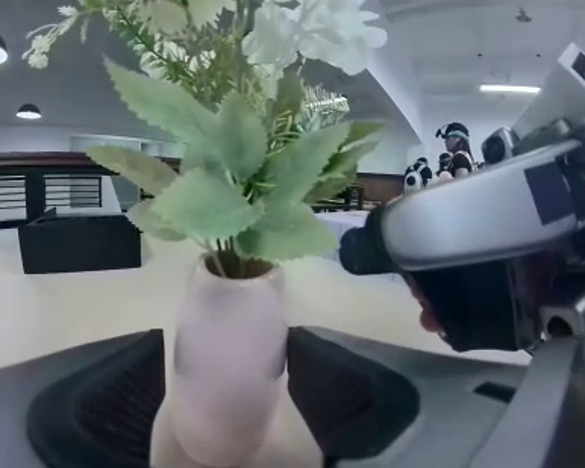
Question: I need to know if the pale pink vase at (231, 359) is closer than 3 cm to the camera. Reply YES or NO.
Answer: NO.

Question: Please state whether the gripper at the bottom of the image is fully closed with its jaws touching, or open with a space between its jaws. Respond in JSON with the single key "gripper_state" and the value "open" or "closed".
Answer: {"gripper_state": "open"}

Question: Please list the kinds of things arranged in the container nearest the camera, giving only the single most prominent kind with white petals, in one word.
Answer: Flowers

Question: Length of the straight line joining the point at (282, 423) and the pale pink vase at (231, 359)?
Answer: Roughly 10.9 cm.

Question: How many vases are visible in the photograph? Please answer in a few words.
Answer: One vase

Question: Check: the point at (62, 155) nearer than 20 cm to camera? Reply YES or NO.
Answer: NO.

